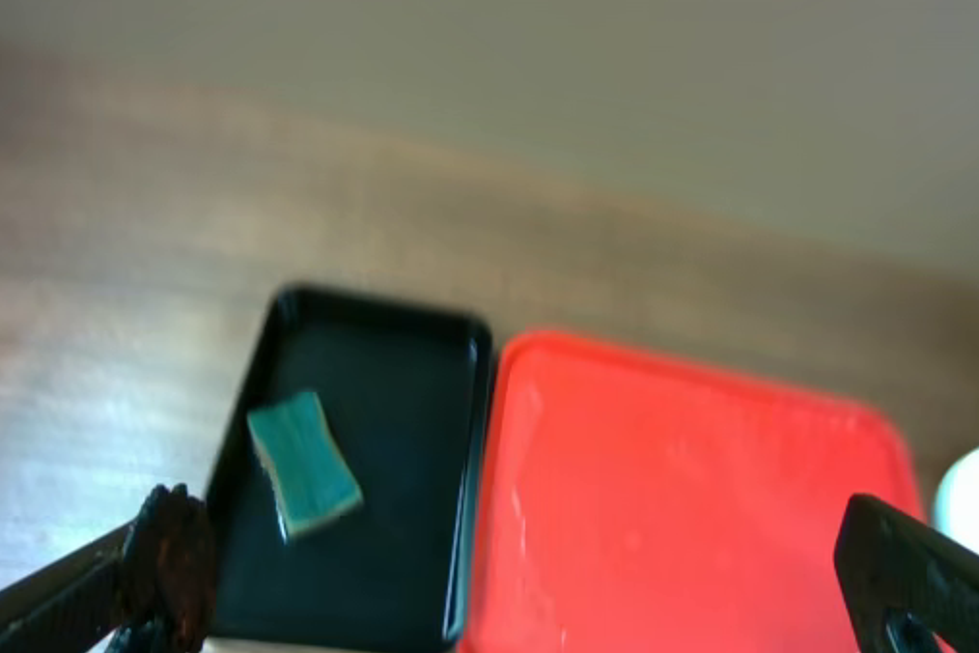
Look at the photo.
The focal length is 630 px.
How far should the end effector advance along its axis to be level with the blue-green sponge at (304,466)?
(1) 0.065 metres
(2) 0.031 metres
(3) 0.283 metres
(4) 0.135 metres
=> 3
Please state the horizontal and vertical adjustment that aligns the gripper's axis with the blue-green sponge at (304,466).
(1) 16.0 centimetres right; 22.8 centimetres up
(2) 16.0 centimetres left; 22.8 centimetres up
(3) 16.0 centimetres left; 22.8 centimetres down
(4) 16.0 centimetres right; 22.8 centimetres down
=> 3
